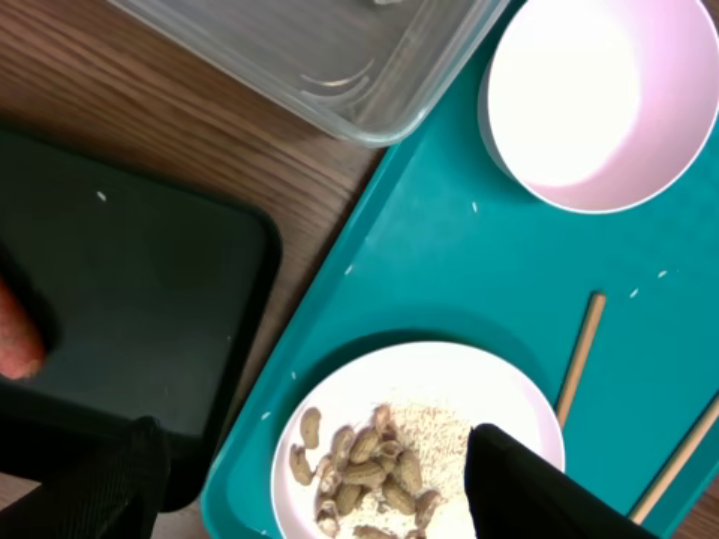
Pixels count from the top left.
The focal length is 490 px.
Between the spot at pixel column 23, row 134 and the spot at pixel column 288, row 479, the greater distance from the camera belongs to the spot at pixel column 288, row 479.
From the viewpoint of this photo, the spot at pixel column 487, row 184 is 29.7 cm away.
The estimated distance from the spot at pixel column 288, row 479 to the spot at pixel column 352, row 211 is 17.6 cm.
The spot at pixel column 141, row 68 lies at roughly 26.0 cm from the camera.
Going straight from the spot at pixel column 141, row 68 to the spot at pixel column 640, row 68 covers 27.7 cm.
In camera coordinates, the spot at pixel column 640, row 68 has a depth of 28.2 cm.
